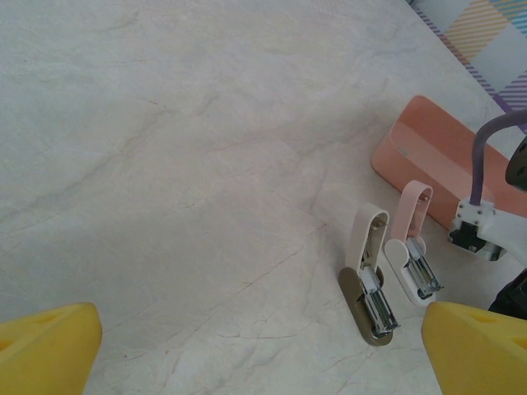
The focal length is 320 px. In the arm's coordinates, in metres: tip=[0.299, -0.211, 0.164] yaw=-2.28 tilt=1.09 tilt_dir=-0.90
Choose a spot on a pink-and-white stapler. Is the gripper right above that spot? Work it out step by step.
Pink-and-white stapler: pixel (409, 262)
Where the gripper would land: (182, 374)
Error right in the image ≈ 0.189 m
Error up in the image ≈ 0.094 m
Image right, in the arm's axes = (cos(yaw), sin(yaw)) = (cos(-2.28), sin(-2.28)) = (-0.651, -0.759)
Image up, in the arm's axes = (-sin(yaw), cos(yaw)) = (0.759, -0.651)
Move = error right · image right + error up · image up = 0.189 · (-0.651, -0.759) + 0.094 · (0.759, -0.651) = (-0.052, -0.205) m
Target = tip + move = (0.299, -0.211) + (-0.052, -0.205) = (0.247, -0.416) m
Distance to move = √((-0.052)² + (-0.205)²) = 0.211 m
Lined up (within 0.02 m)? 0.211 ≥ 0.02, so no
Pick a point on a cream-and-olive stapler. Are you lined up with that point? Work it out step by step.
Cream-and-olive stapler: pixel (368, 280)
Where the gripper would land: (182, 374)
Error right in the image ≈ 0.138 m
Error up in the image ≈ 0.071 m
Image right, in the arm's axes = (cos(yaw), sin(yaw)) = (cos(-2.28), sin(-2.28)) = (-0.651, -0.759)
Image up, in the arm's axes = (-sin(yaw), cos(yaw)) = (0.759, -0.651)
Move = error right · image right + error up · image up = 0.138 · (-0.651, -0.759) + 0.071 · (0.759, -0.651) = (-0.036, -0.151) m
Target = tip + move = (0.299, -0.211) + (-0.036, -0.151) = (0.263, -0.362) m
Distance to move = √((-0.036)² + (-0.151)²) = 0.155 m
Lined up (within 0.02 m)? 0.155 ≥ 0.02, so no
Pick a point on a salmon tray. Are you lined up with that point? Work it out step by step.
Salmon tray: pixel (428, 148)
Where the gripper would land: (182, 374)
Error right in the image ≈ 0.284 m
Error up in the image ≈ 0.271 m
Image right, in the arm's axes = (cos(yaw), sin(yaw)) = (cos(-2.28), sin(-2.28)) = (-0.651, -0.759)
Image up, in the arm's axes = (-sin(yaw), cos(yaw)) = (0.759, -0.651)
Move = error right · image right + error up · image up = 0.284 · (-0.651, -0.759) + 0.271 · (0.759, -0.651) = (0.021, -0.392) m
Target = tip + move = (0.299, -0.211) + (0.021, -0.392) = (0.320, -0.603) m
Distance to move = √(0.021² + (-0.392)²) = 0.393 m
Lined up (within 0.02 m)? 0.393 ≥ 0.02, so no
